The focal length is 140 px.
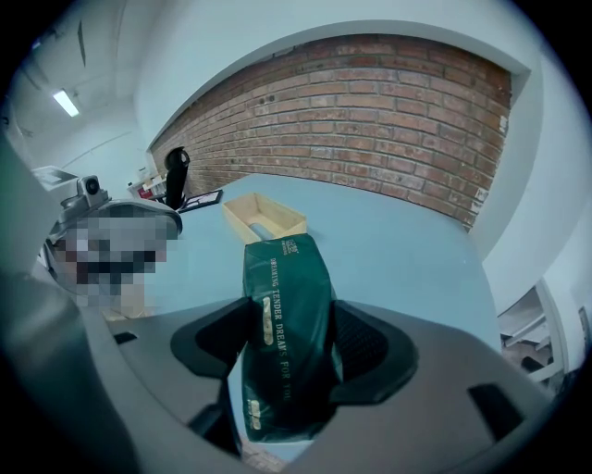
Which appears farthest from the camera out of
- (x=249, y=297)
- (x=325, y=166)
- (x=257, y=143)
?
(x=257, y=143)

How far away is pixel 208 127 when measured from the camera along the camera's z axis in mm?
900

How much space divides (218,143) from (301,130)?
772 millimetres

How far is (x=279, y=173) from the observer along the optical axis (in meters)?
0.81

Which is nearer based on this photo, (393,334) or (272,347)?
(393,334)

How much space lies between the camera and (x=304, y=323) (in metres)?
0.08

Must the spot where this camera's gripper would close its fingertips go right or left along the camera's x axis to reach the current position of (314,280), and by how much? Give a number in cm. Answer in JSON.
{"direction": "right", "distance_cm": 2.3}

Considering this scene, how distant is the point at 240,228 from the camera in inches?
12.02

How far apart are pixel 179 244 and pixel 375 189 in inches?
31.00

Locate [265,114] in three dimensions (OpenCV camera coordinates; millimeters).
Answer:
(-155, -656, 627)

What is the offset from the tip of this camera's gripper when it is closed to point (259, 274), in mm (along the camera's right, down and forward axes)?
(-18, -23, -8)

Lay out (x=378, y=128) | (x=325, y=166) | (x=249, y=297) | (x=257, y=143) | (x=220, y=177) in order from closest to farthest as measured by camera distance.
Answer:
1. (x=249, y=297)
2. (x=378, y=128)
3. (x=325, y=166)
4. (x=257, y=143)
5. (x=220, y=177)

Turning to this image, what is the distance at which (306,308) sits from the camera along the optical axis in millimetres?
85

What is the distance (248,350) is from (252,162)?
100.5 cm

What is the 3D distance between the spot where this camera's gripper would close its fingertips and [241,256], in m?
0.25

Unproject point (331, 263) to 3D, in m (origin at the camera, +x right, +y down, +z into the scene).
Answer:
(0.084, 0.066, 0.296)

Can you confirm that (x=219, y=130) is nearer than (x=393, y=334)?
No

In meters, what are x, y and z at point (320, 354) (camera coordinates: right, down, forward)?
(0.016, 0.073, 0.068)

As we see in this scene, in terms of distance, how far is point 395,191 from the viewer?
515 mm

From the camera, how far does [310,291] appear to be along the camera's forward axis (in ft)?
0.31

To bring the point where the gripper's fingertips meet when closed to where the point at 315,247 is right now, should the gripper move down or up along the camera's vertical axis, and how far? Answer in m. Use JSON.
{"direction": "up", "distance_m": 0.041}

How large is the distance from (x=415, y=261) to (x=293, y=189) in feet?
1.75

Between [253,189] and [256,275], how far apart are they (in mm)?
638

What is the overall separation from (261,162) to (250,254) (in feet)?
2.90

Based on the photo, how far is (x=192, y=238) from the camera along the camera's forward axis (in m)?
0.39

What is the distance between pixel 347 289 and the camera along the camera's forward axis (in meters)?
0.25

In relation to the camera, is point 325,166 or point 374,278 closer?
point 374,278
